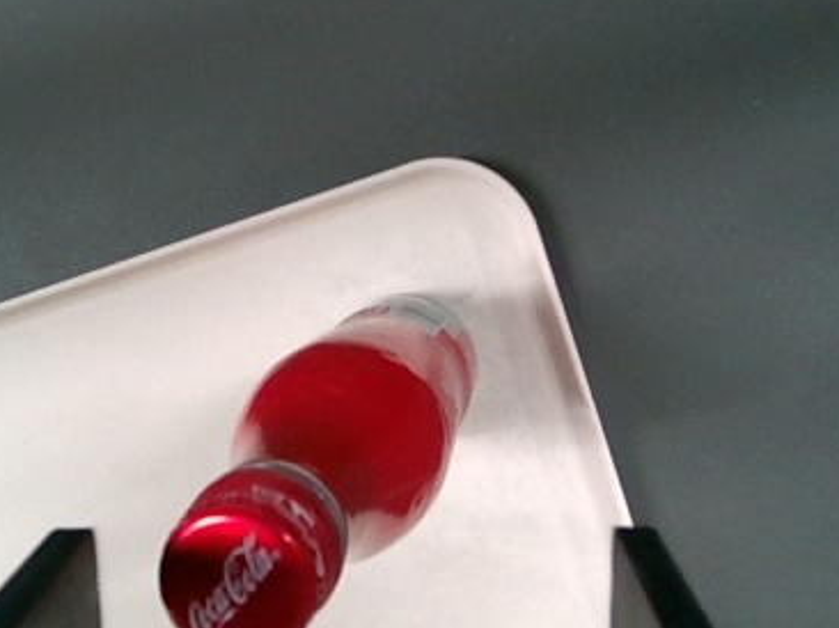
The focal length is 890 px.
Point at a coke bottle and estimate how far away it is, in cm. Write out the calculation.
Location: (347, 432)
Edges: (239, 427), (409, 526)
Size in the image = sqrt((409 - 239)^2 + (526 - 427)^2) = 197 px
True size ≈ 4.3 cm
Distance from the camera = focal length * true size / size in the image = 890 * 4.3 / 197 = 19.4 cm
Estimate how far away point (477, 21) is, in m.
0.312
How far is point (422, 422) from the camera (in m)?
0.202
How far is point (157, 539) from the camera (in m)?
0.332
